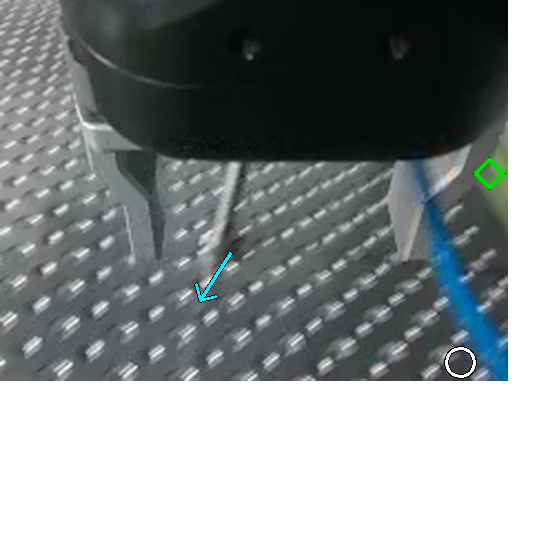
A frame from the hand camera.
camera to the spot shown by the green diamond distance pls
Roughly 40.9 centimeters.
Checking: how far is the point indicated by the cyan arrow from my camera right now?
Estimated at 25.2 centimeters.
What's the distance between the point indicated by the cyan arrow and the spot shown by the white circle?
Approximately 10.0 centimeters.
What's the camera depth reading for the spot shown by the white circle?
Its depth is about 25.4 centimeters.
